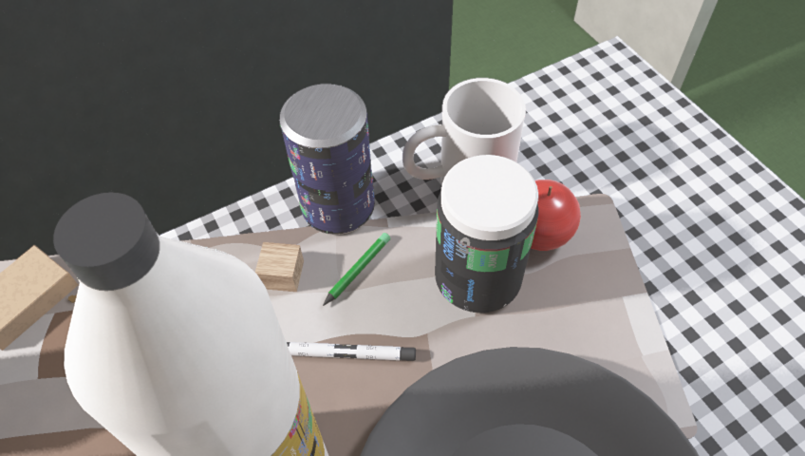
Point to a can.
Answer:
(329,157)

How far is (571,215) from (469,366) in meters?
0.149

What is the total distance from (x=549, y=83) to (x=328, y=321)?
34.2cm

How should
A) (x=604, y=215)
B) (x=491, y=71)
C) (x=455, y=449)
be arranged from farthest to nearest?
(x=491, y=71) > (x=604, y=215) > (x=455, y=449)

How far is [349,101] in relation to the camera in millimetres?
523

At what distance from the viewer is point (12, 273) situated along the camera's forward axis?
22.10 inches

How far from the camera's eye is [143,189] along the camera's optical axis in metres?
1.027

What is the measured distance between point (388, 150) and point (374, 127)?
546 mm

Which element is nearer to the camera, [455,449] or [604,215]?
[455,449]

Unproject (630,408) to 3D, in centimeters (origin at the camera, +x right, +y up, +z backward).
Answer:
(16.3, -12.8, -48.9)

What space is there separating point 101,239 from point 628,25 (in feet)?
5.513

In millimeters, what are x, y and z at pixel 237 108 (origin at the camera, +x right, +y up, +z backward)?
(-241, 174, -1005)

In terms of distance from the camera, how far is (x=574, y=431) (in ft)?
1.618

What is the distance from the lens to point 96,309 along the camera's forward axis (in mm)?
244

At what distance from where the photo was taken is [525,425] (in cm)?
49.8

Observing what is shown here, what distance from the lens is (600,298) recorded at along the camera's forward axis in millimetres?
560

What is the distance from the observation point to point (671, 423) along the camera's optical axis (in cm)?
47.7

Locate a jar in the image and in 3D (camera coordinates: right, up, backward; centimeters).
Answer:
(484, 232), at (5.5, -0.3, -46.0)

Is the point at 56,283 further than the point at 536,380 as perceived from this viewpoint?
Yes
